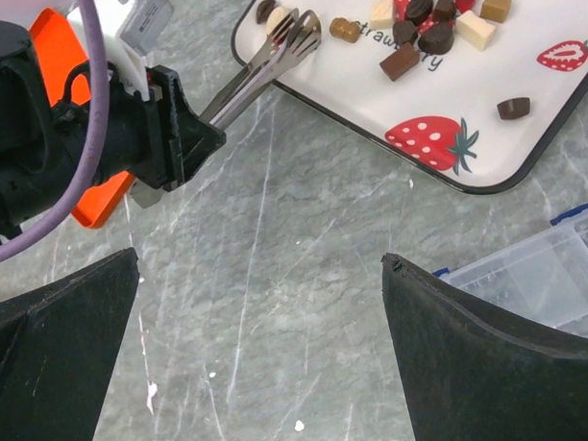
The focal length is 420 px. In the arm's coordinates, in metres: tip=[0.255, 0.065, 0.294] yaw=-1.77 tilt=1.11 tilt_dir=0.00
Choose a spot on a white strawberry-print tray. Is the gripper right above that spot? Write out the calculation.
White strawberry-print tray: at (427, 114)
Spot straight below the gripper: (376, 282)
Offset right in the image ≈ 0.059 m
Offset up in the image ≈ 0.165 m
Image right, in the arm's axes = (cos(yaw), sin(yaw)) = (cos(-1.77), sin(-1.77)) = (-0.198, -0.980)
Image up, in the arm's axes = (-sin(yaw), cos(yaw)) = (0.980, -0.198)
Move = offset right * image right + offset up * image up = 0.059 * (-0.198, -0.980) + 0.165 * (0.980, -0.198) = (0.150, -0.090) m
Target = tip + move = (0.255, 0.065) + (0.150, -0.090) = (0.405, -0.025) m
Distance to move = sqrt(0.150^2 + (-0.090)^2) = 0.175 m
Lined up (within 0.02 m)? 0.175 >= 0.02, so no
